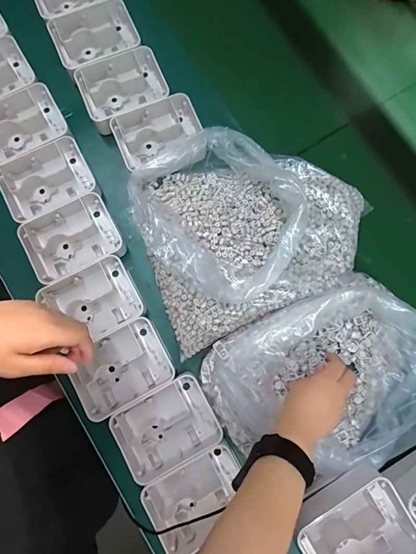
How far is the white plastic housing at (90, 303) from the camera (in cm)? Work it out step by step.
Edge pixels: (36, 301), (120, 259)
Physical span ≈ 13.5 cm
Apparent span = sqrt((120 - 36)^2 + (301 - 259)^2) = 94 px
Focal length ≈ 340 px
Depth = focal length * physical span / apparent span = 340 * 13.5 / 94 = 48.8 cm
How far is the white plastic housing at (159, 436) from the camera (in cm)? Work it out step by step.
Edge pixels: (122, 455), (209, 404)
Physical span ≈ 13.8 cm
Apparent span = sqrt((209 - 122)^2 + (455 - 404)^2) = 101 px
Depth = focal length * physical span / apparent span = 340 * 13.8 / 101 = 46.5 cm
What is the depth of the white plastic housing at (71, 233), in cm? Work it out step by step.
Edge pixels: (29, 260), (113, 220)
Physical span ≈ 13.7 cm
Apparent span = sqrt((113 - 29)^2 + (260 - 220)^2) = 93 px
Depth = focal length * physical span / apparent span = 340 * 13.7 / 93 = 50.1 cm
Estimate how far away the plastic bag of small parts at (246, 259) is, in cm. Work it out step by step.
Edge pixels: (160, 297), (363, 196)
Physical span ≈ 31.9 cm
Apparent span = sqrt((363 - 160)^2 + (297 - 196)^2) = 227 px
Depth = focal length * physical span / apparent span = 340 * 31.9 / 227 = 47.8 cm
